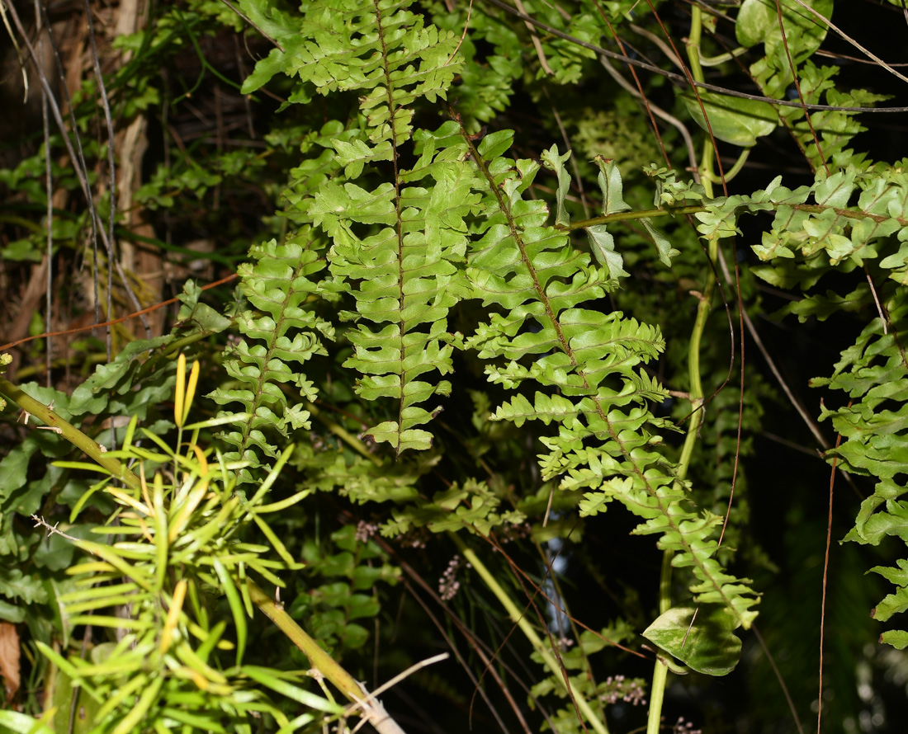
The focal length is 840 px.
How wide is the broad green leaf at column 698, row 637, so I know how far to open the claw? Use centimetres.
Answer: 4.6 centimetres
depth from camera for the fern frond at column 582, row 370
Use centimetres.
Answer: 57.6 centimetres
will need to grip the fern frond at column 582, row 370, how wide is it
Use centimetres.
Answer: 12.6 centimetres
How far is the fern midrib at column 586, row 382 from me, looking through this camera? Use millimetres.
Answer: 576 millimetres
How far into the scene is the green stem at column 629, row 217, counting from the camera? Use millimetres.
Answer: 567 millimetres
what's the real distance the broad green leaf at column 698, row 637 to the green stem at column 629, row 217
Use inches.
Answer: 11.7 inches
